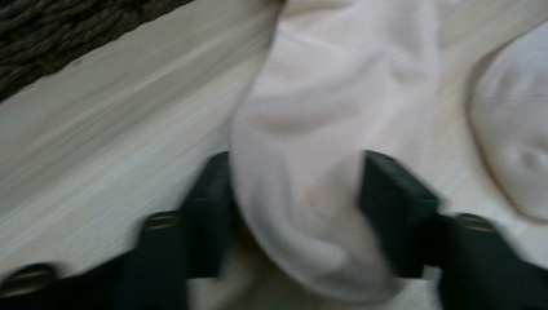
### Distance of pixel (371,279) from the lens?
0.09 meters.

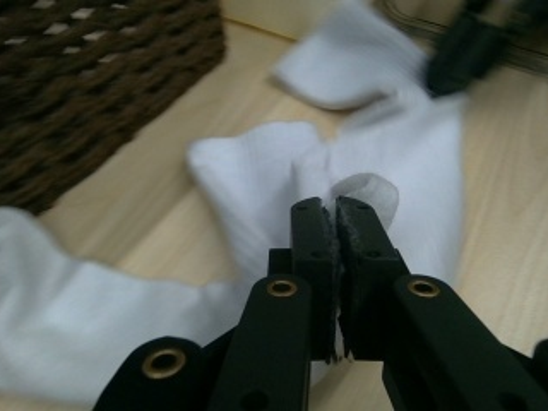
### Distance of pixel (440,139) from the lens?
0.18 meters.

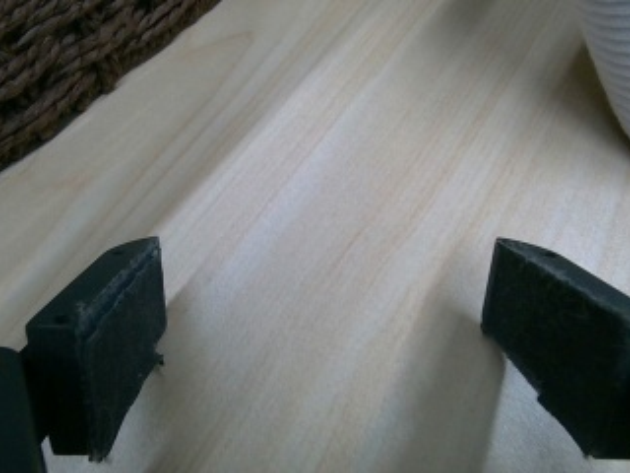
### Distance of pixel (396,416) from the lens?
0.10 meters.

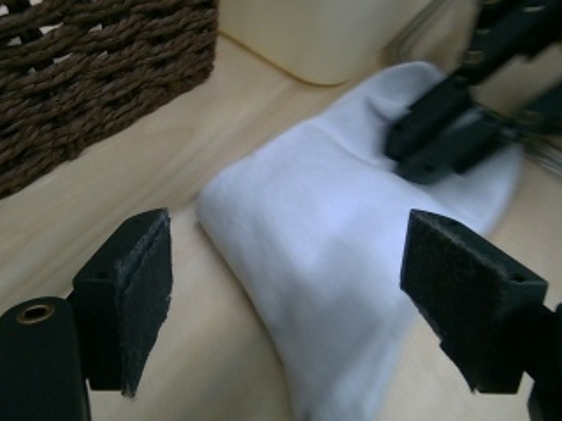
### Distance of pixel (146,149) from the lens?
0.17 meters.

